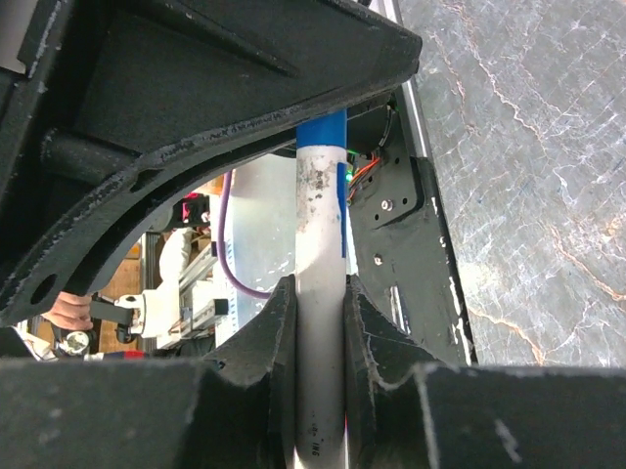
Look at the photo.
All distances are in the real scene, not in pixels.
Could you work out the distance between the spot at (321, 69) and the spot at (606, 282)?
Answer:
21.8 cm.
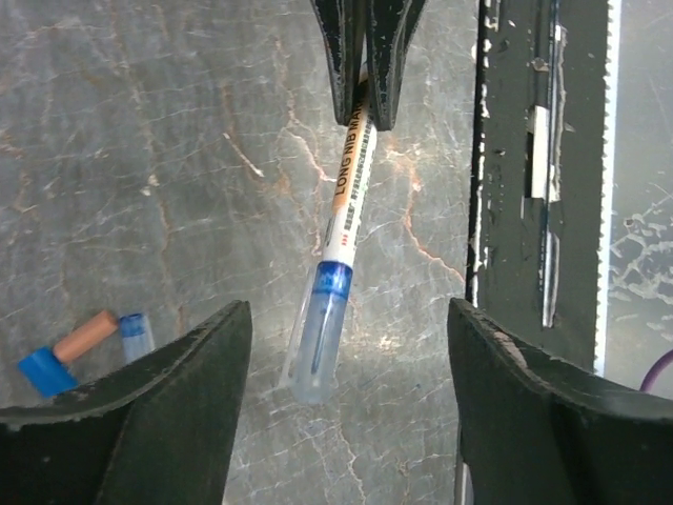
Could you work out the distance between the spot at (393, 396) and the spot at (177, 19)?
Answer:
27.0 cm.
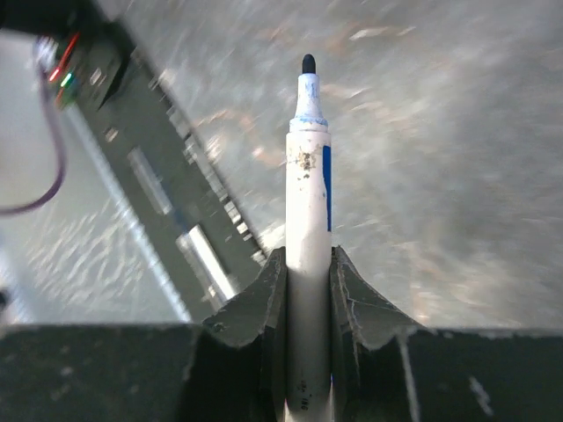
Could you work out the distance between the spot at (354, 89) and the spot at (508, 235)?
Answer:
11.9 cm.
